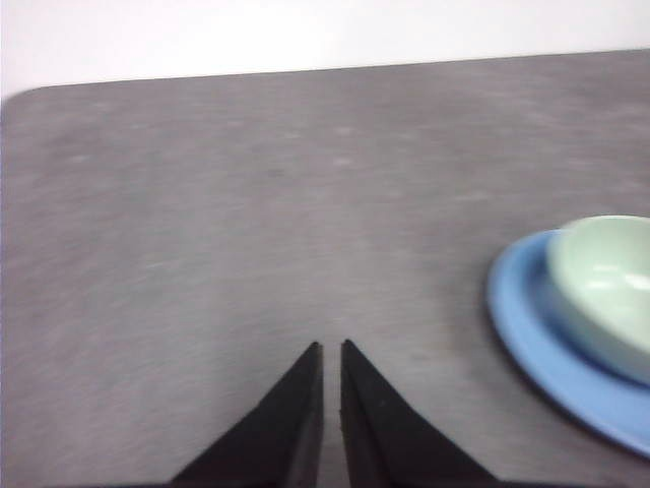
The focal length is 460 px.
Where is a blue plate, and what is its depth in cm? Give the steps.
Pixel: (612, 404)
Edges: (509, 248), (622, 443)
Apparent size = √((622 − 509)² + (443 − 248)²) = 225 px
Actual size ≈ 15.5 cm
Distance from the camera = focal length × actual size / apparent size = 460 × 15.5 / 225 = 31.7 cm
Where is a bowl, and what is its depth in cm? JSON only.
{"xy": [599, 254], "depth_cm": 36.4}
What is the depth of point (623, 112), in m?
0.617
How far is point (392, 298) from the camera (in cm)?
36.4
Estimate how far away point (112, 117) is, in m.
0.594
